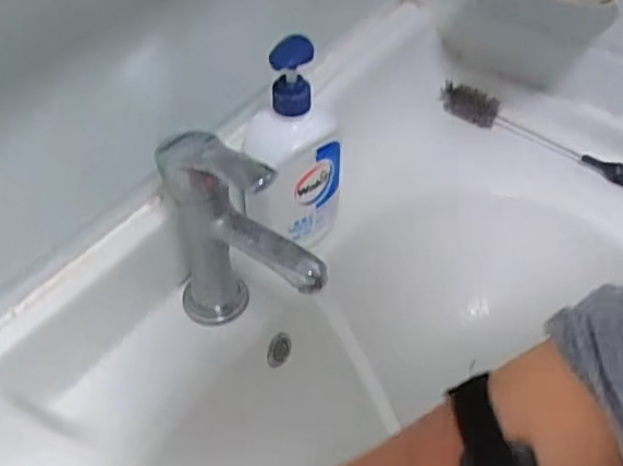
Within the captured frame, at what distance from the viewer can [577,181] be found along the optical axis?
2.272 feet

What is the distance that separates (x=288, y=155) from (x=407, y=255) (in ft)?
0.63

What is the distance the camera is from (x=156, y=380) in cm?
54.8

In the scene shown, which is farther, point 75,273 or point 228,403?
point 228,403

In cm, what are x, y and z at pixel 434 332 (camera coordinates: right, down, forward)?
(12.4, 10.1, 67.4)

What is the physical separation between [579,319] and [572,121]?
1.492 feet

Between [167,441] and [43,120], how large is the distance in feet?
1.95

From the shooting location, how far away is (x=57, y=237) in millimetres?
1002

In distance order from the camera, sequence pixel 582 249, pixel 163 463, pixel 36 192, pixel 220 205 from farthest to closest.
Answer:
pixel 36 192, pixel 582 249, pixel 163 463, pixel 220 205

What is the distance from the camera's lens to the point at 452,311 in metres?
0.68

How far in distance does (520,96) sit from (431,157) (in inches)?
5.04

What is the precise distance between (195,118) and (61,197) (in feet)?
0.78

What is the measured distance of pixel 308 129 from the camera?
1.747ft

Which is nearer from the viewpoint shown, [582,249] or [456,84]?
[582,249]

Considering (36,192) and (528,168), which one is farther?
(36,192)

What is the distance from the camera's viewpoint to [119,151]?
0.98 meters

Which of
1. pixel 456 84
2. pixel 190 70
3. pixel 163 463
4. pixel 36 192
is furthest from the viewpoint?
pixel 36 192

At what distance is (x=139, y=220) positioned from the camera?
1.754 feet

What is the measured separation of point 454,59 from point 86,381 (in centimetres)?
52.9

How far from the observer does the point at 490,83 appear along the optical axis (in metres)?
0.75

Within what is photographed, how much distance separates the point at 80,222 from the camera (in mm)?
1003

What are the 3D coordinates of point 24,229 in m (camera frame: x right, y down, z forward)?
(-0.436, -0.006, 1.010)

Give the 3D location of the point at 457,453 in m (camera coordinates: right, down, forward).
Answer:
(0.073, 0.110, 0.332)
